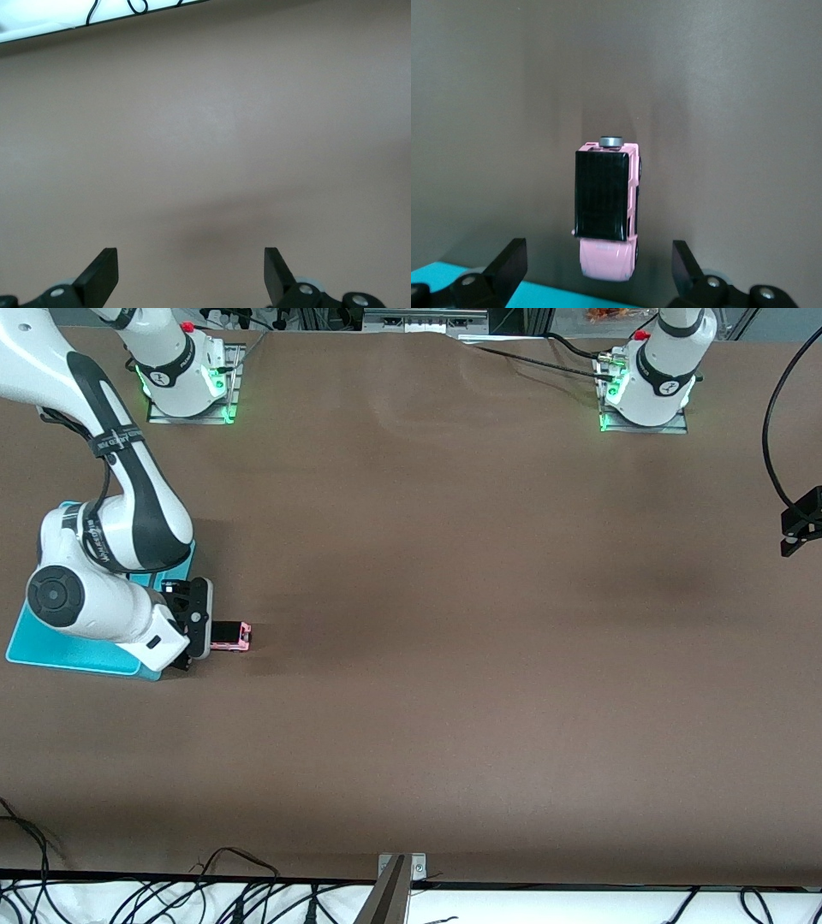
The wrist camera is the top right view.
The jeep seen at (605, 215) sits 1 in from the gripper's fingertips.
